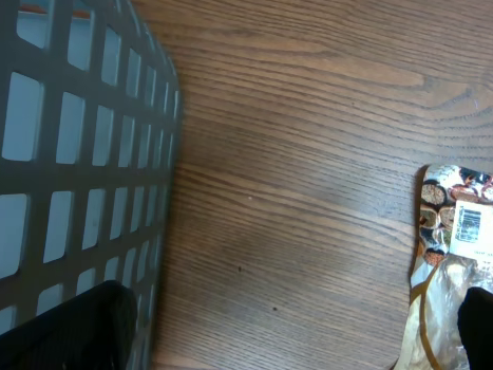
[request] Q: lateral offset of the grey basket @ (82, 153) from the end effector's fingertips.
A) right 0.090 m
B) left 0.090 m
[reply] B
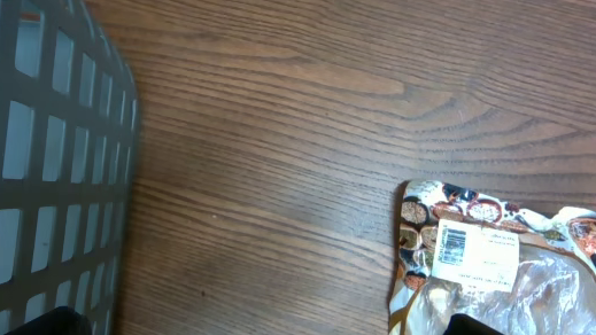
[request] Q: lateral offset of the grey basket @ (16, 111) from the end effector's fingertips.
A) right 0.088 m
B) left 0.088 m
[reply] B
